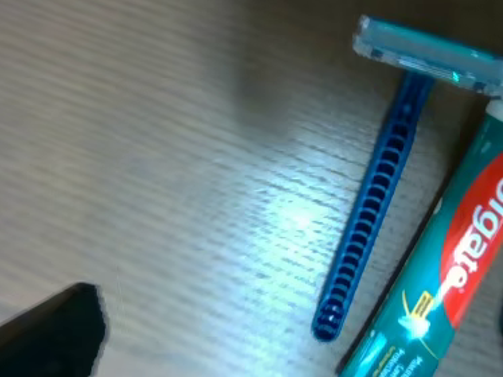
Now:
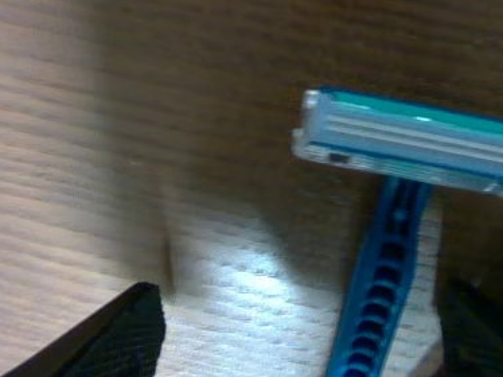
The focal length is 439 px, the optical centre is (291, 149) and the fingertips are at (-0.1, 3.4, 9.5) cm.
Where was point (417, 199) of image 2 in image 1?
[419, 97]
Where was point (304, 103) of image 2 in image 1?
[360, 22]
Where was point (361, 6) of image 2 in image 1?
out of view
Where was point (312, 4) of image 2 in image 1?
out of view
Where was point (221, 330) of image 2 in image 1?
[299, 168]
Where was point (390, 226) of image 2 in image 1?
[400, 115]
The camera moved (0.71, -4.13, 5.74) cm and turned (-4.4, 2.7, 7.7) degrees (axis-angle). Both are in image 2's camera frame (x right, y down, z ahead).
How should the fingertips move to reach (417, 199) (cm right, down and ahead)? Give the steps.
Match in image 1: (419, 97)
Lens distortion: small
Corrected for the turn = (419, 97) rotated by (4.4, -2.7, -7.7) degrees = (388, 48)
Shift in y = 48 - 199 = -151 px
Pixels from centre = 48 - 149 = -101 px
Depth = (focal length * move down - pixels from centre * move ahead) / shift = (439 * (-4.13) - (-101) * 5.74) / (-151) = (-1813.07 - (-579.74)) / (-151) = -1233.33 / (-151) = 8.2 cm
Right of the camera = (x - centre x) * depth / focal length = (417 - 291) * 8.2 / 439 = 2.4 cm
Down from the camera = (y - centre y) * depth / focal length = (199 - 149) * 8.2 / 439 = 0.9 cm
From the fingertips = (right, down, depth) - fingertips = (2.4, 0.9, 8.2) - (-0.1, 3.4, 9.5) = (2.5, -2.5, -1.3) cm
Between the fingers? no
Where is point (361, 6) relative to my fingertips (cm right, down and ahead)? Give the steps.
Match in image 1: out of view, so can't triangulate
Estimated depth ~ 7.6 cm
Right of the camera = (x - centre x) * depth / focal length = (361 - 291) * 7.6 / 439 = 1.2 cm
Down from the camera = (y - centre y) * depth / focal length = (6 - 149) * 7.6 / 439 = -2.5 cm
From the fingertips = (right, down, depth) - fingertips = (1.2, -2.5, 7.6) - (-0.1, 3.4, 9.5) = (1.3, -5.9, -1.9) cm
Between the fingers? no
